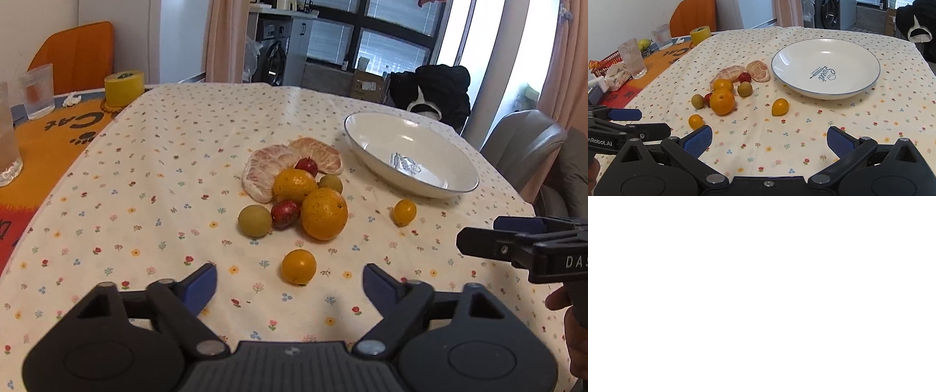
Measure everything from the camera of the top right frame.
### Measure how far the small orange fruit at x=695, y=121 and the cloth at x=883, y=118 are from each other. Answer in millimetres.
The segment joining the small orange fruit at x=695, y=121 and the cloth at x=883, y=118 has a length of 297 mm.

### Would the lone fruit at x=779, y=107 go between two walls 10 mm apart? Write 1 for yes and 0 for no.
0

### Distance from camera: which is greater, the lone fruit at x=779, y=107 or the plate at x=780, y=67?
Between the lone fruit at x=779, y=107 and the plate at x=780, y=67, the object deeper in the scene is the plate.

